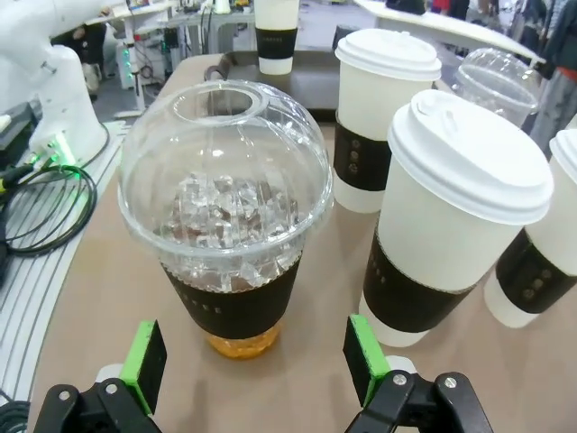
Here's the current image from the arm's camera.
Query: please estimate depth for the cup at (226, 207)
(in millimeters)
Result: 107 millimeters
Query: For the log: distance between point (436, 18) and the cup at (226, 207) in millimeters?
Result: 2187 millimeters
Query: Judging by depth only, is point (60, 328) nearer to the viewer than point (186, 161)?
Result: no
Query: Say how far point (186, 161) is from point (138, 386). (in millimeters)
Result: 77 millimeters
